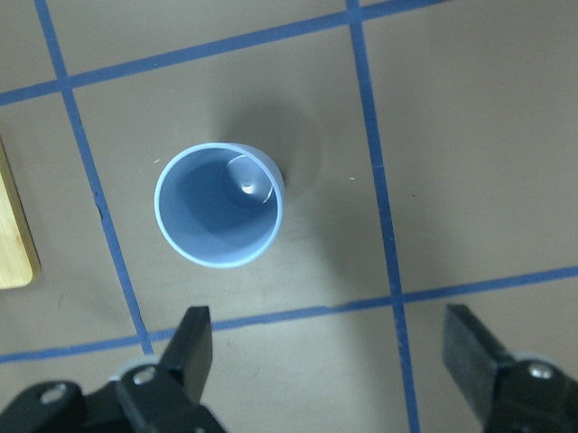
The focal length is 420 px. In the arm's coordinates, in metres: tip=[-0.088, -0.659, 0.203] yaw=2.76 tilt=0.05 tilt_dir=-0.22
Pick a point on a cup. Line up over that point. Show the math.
Cup: pixel (219, 191)
Going straight down, the gripper lands at: (326, 209)
Offset right in the image: about -0.088 m
Offset up in the image: about 0.018 m
Image right, in the arm's axes = (cos(yaw), sin(yaw)) = (cos(2.76), sin(2.76)) = (-0.928, 0.372)
Image up, in the arm's axes = (-sin(yaw), cos(yaw)) = (-0.372, -0.928)
Move = offset right * image right + offset up * image up = -0.088 * (-0.928, 0.372) + 0.018 * (-0.372, -0.928) = (0.075, -0.049) m
Target = tip + move = (-0.088, -0.659) + (0.075, -0.049) = (-0.013, -0.708) m
Length of the move = sqrt(0.075^2 + (-0.049)^2) = 0.090 m
Lined up already (within 0.02 m)? 0.090 >= 0.02, so no
